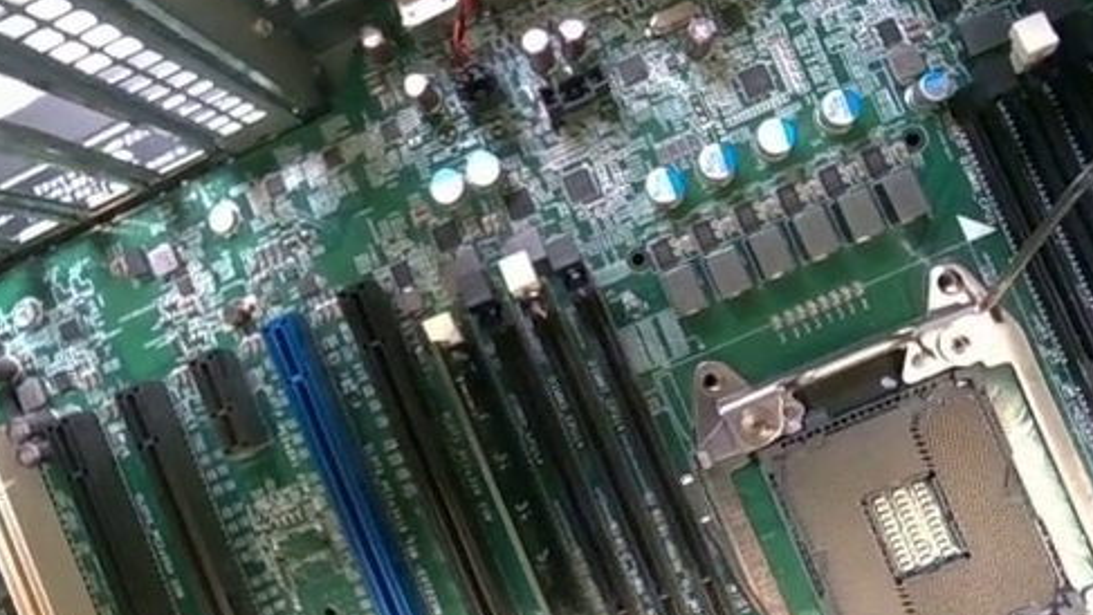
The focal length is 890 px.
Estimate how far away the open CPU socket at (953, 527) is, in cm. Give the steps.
Real size ≈ 6.6 cm
Edges: (813, 591), (1087, 467)
Size in the image = √((1087 − 813)² + (591 − 467)²) = 301 px
Distance = focal length × real size / size in the image = 890 × 6.6 / 301 = 19.5 cm
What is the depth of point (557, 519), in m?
0.20
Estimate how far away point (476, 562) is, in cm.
20.1
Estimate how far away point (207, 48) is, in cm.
16.4
